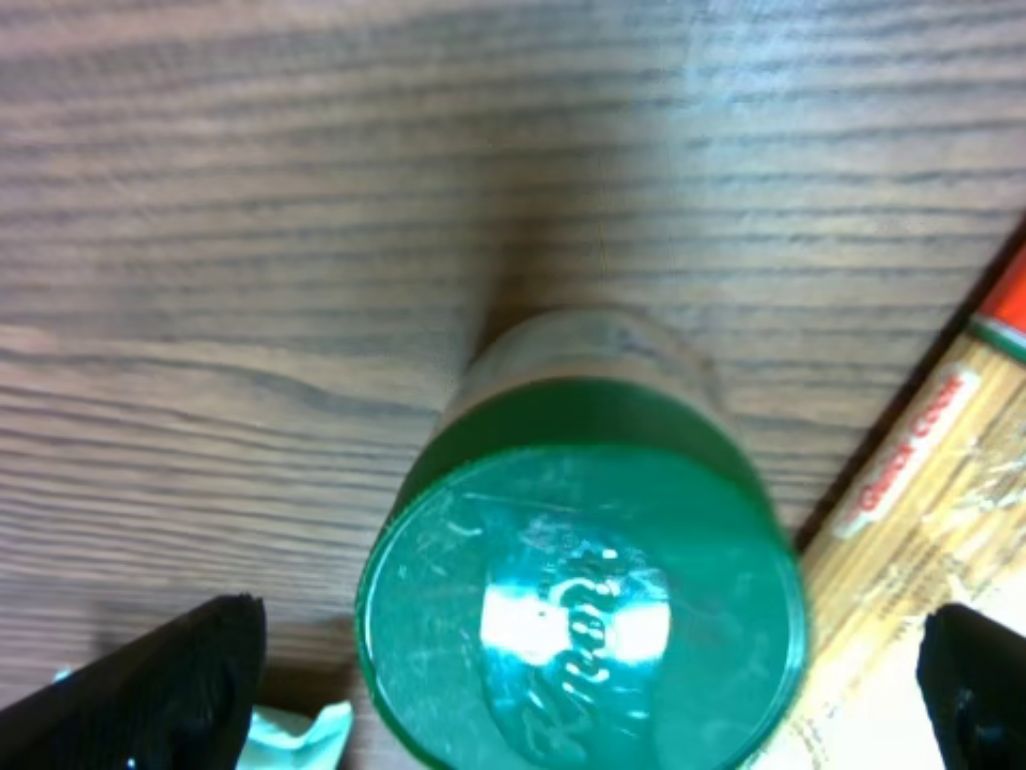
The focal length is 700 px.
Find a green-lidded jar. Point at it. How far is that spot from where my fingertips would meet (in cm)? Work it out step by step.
Where the fingertips would meet: pixel (591, 636), depth ~ 9.5 cm
Green-lidded jar: pixel (582, 627), depth ~ 9.5 cm
Forward = object depth - fingertip depth = 9.5 - 9.5 = 0.0 cm
Right of the fingertips ~ -0.1 cm
Down from the fingertips ~ -0.1 cm
Distance = sqrt(forward**2 + right**2 + down**2) = sqrt(0.0**2 + (-0.1)**2 + (-0.1)**2) = 0.1 cm
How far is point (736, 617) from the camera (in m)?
0.094
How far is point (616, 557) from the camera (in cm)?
9.3
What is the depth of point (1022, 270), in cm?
15.4
